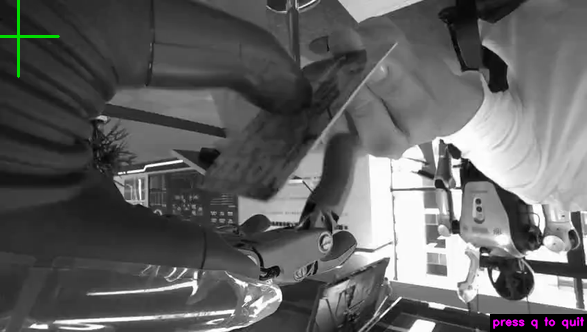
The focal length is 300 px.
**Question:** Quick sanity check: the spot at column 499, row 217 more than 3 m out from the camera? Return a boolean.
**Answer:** False

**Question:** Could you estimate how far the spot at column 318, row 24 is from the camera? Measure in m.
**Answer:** 2.06 m.

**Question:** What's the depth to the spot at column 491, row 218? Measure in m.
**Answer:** 1.53 m.

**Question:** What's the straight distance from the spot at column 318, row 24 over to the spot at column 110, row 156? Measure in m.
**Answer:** 2.09 m.

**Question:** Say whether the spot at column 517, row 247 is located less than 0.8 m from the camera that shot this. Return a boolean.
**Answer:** False

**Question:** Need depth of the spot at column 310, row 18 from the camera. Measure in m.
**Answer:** 2.00 m.

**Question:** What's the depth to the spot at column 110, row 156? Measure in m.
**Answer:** 2.63 m.

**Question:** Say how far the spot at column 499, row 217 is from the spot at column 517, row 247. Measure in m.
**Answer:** 0.16 m.

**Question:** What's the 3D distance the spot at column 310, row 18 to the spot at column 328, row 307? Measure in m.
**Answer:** 2.33 m.

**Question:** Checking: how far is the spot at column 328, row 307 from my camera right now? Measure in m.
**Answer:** 2.63 m.

